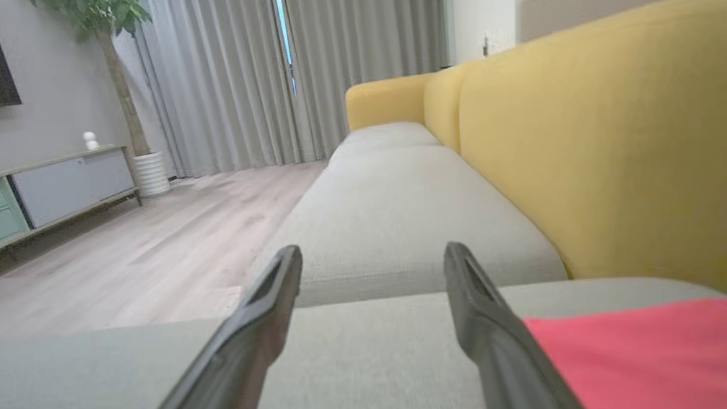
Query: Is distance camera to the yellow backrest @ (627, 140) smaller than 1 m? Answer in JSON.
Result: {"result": true}
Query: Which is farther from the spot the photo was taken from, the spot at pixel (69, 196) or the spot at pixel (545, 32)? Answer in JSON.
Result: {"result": "spot at pixel (69, 196)"}
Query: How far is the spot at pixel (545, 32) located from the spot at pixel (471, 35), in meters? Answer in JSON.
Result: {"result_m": 1.18}
